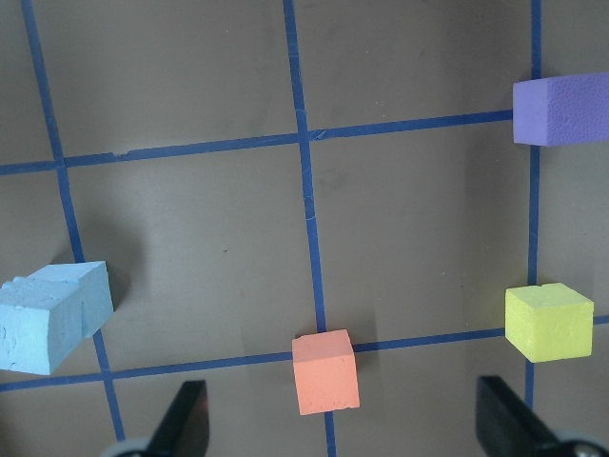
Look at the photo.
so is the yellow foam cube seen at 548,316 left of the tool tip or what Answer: nope
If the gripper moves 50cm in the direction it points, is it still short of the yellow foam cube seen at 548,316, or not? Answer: nope
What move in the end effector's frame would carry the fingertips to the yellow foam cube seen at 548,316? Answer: right: 22.4cm, down: 5.8cm, forward: 26.8cm
